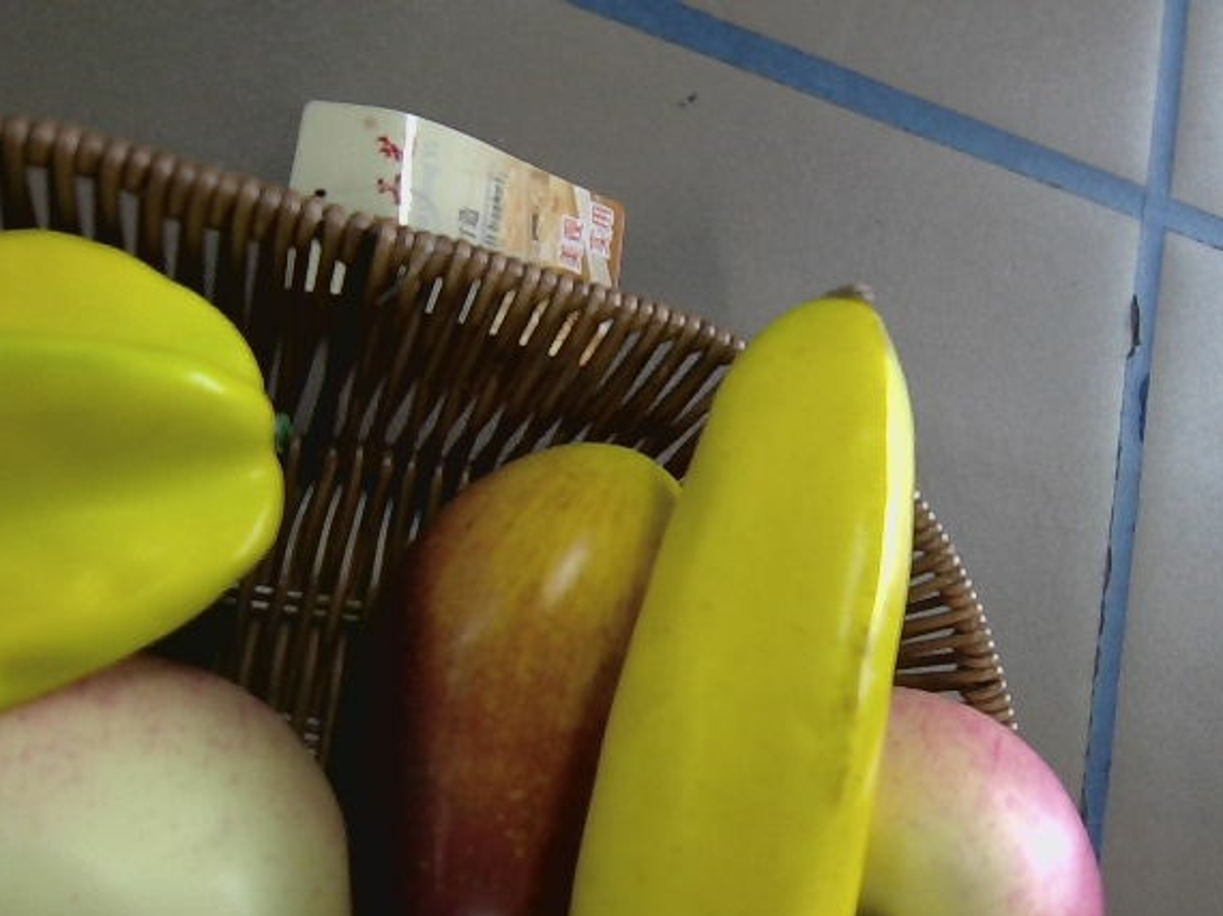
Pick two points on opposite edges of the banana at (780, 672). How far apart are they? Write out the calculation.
Physical size ≈ 3.6 cm
Edges: (629, 648), (890, 690)
Size in pixels = sqrt((890 - 629)^2 + (690 - 648)^2) = 264 px
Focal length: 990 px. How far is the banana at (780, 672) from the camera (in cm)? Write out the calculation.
Depth = focal length * physical size / size in pixels = 990 * 3.6 / 264 = 13.5 cm
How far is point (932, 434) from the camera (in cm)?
26.6
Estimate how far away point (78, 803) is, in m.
0.12
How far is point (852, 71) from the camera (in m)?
0.26
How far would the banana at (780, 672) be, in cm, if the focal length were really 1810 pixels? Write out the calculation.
Depth = focal length * physical size / size in pixels = 1810 * 3.6 / 264 = 24.7 cm
